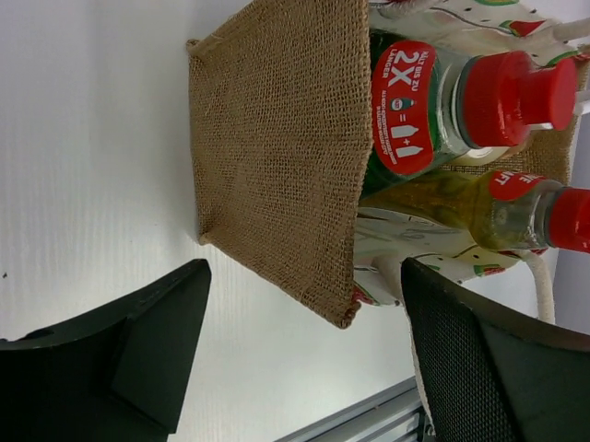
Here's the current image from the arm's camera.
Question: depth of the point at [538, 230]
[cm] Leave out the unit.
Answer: 17.6

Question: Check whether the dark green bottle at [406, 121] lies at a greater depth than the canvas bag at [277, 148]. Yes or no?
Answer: no

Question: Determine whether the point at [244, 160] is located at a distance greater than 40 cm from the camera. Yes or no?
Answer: no

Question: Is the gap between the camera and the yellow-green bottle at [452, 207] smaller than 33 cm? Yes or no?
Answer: yes

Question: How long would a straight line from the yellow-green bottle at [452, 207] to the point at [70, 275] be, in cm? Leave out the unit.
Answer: 23.4

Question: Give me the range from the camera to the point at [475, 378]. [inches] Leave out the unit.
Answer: 3.3

